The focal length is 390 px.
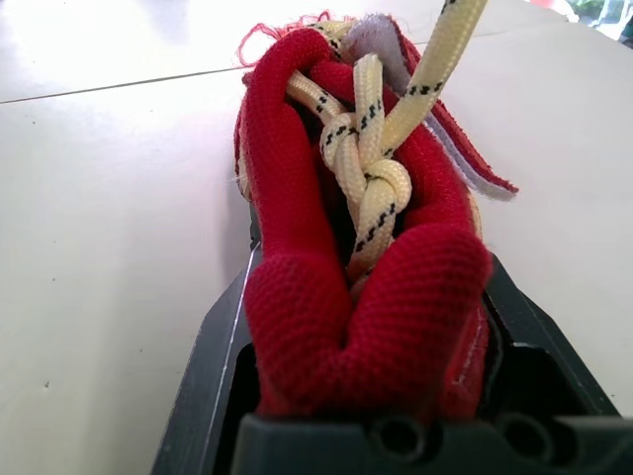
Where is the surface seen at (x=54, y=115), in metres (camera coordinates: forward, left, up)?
(0.172, 0.117, 0.054)

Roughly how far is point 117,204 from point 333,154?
93 mm

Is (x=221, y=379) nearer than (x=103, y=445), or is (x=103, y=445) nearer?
(x=221, y=379)

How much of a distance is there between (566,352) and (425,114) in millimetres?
46

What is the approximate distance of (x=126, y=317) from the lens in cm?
10.3

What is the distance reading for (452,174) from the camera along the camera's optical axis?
2.83 inches

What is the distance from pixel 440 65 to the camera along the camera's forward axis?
0.062m

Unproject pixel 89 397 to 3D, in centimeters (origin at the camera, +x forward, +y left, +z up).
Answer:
(8.9, 5.3, -3.7)

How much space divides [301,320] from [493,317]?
0.116ft

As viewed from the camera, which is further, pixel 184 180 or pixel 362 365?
pixel 184 180

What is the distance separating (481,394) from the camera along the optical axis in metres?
0.062

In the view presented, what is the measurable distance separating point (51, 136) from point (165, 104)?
0.048 meters

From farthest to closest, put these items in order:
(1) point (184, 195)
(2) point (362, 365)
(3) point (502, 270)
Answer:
1. (1) point (184, 195)
2. (3) point (502, 270)
3. (2) point (362, 365)

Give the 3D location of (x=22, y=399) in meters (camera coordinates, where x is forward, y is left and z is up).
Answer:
(0.088, 0.068, -0.037)

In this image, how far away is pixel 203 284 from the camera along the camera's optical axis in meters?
0.110

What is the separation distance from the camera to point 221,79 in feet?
0.625

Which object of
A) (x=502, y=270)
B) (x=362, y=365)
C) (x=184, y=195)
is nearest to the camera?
(x=362, y=365)

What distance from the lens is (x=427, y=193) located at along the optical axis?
69mm

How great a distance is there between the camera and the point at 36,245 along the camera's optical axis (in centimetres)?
11.9

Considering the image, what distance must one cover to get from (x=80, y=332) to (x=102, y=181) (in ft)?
0.205

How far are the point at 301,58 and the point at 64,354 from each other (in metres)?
0.090

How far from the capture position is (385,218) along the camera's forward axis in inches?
2.64

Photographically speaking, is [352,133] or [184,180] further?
[184,180]
